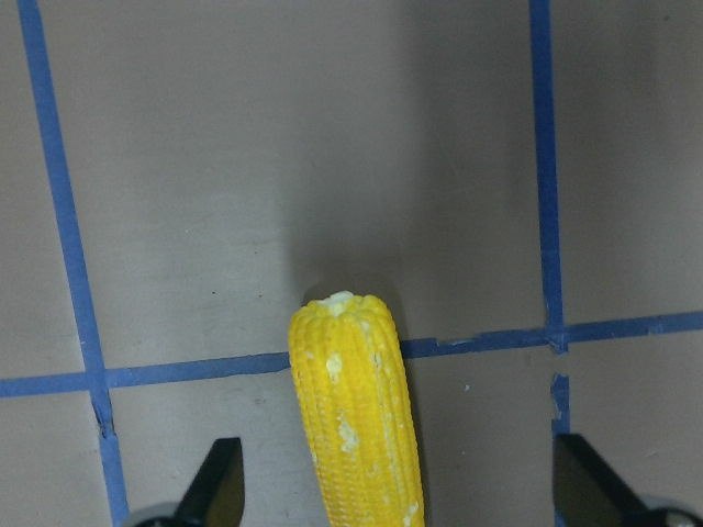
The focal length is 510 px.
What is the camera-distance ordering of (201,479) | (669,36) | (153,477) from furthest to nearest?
(153,477), (669,36), (201,479)

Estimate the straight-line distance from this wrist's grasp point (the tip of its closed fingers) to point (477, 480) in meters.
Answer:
0.14

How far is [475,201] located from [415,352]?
8.3 cm

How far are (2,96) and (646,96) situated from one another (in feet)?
1.01

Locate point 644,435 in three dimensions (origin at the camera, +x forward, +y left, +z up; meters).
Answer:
(0.277, -0.158, -0.093)

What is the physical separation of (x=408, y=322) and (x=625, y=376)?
121mm

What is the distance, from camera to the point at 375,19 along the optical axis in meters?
0.24

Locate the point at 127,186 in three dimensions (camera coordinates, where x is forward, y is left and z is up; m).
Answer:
(0.247, 0.110, 0.039)

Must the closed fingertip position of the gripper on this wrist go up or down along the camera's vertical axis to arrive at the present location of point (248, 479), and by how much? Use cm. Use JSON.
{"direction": "down", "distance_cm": 5.7}

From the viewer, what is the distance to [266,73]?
24.2 cm

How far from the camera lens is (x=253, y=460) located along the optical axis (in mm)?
271

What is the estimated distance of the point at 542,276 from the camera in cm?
26.1

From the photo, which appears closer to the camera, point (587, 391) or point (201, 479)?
point (201, 479)

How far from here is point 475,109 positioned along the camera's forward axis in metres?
0.25

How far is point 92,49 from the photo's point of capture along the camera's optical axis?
9.34 inches

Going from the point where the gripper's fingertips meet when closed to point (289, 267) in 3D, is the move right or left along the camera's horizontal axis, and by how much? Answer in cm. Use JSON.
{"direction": "left", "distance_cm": 4.5}

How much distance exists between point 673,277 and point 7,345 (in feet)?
1.13

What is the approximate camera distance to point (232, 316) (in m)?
0.26

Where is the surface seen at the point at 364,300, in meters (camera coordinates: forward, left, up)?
(0.233, -0.004, -0.016)

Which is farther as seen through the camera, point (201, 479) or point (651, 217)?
point (651, 217)

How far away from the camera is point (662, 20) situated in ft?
0.80

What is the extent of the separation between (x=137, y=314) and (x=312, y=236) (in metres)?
0.10

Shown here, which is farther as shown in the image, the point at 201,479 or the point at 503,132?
the point at 503,132

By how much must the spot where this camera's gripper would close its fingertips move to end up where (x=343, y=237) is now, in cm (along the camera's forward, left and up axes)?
(9.5, 1.8, 7.1)

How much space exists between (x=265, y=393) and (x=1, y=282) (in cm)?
14.2

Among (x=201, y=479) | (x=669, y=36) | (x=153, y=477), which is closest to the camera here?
(x=201, y=479)

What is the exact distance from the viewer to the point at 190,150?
0.806 ft
